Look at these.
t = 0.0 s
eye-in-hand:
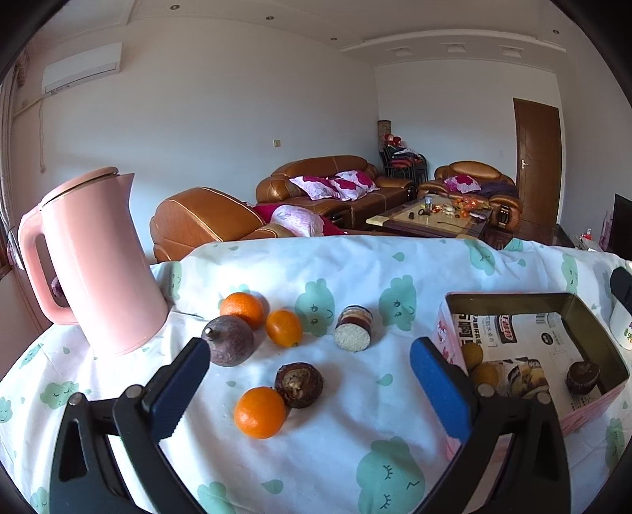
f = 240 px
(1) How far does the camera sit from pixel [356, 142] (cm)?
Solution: 355.7 cm.
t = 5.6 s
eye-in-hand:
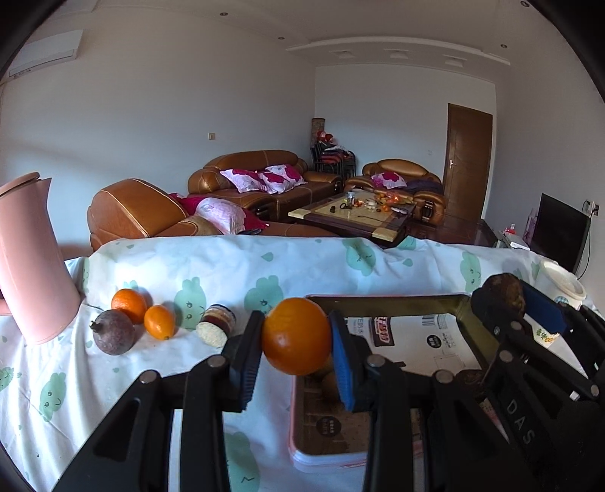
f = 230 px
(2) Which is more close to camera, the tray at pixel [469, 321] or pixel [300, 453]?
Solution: Pixel [300, 453].
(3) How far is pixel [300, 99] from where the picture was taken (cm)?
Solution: 357.0 cm.
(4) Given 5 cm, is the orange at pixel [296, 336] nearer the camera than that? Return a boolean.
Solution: False
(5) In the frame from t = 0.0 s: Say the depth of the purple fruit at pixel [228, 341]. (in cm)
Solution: 19.4 cm.
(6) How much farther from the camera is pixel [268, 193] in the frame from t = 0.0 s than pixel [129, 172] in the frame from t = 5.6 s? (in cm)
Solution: 71.8 cm.
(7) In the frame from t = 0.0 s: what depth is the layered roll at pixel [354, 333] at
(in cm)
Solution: 20.9 cm.
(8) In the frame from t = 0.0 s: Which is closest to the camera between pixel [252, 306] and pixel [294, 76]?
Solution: Pixel [252, 306].
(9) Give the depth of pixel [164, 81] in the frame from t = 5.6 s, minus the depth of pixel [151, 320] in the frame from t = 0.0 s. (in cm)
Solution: 134.3 cm.
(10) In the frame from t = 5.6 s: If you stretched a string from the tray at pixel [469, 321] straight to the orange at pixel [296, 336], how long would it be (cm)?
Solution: 23.5 cm.
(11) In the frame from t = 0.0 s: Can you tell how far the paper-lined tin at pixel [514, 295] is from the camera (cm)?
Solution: 18.4 cm.
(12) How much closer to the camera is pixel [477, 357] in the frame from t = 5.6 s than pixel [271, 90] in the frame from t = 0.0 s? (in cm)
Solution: 209.7 cm.
